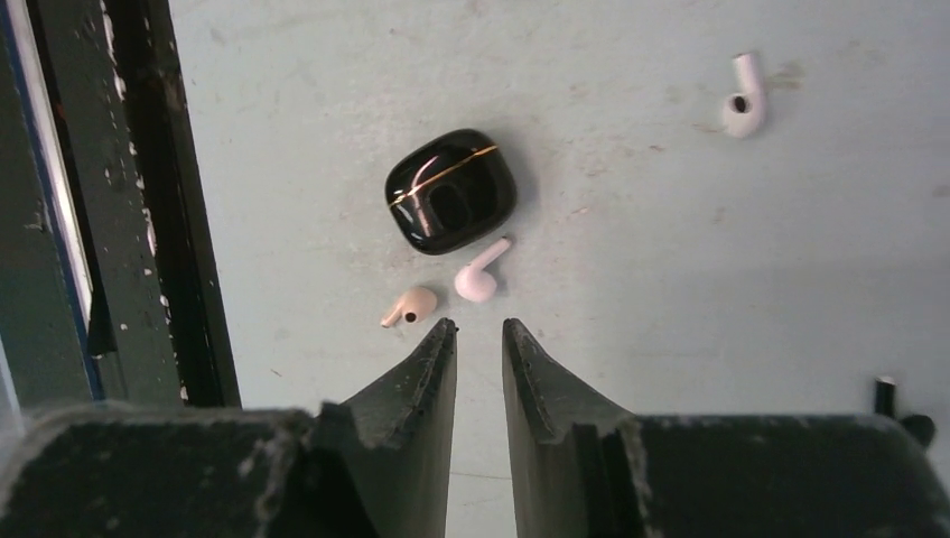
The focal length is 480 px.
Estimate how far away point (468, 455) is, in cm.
24.1
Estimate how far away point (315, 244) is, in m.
0.236
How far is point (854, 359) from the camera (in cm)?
19.5
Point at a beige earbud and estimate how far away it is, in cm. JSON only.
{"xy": [417, 302], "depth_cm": 21.9}
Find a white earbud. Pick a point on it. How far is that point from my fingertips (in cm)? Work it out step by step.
Where the fingertips would meet: pixel (476, 327), depth ≈ 14.9 cm
White earbud: pixel (743, 109), depth ≈ 17.7 cm
Ahead = object depth − fingertip depth = 17.7 − 14.9 = 2.8 cm
Right of the fingertips ≈ 9.8 cm
Down from the fingertips ≈ -7.7 cm
Total distance = √(ahead² + right² + down²) = √(2.8² + 9.8² + (-7.7)²) = 12.8 cm
